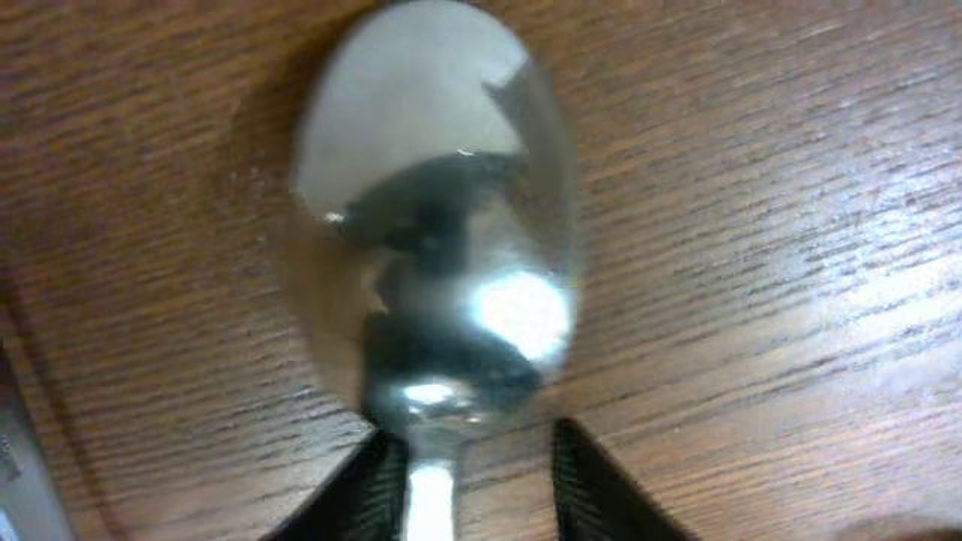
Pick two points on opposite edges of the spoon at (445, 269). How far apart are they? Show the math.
Physical size ≈ 4.4 cm
Edges: (315, 286), (576, 252)
Size in pixels = sqrt((576 - 315)^2 + (286 - 252)^2) = 263 px
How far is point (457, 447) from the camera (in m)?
0.099
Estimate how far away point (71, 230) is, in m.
0.081
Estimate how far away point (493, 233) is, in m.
0.075
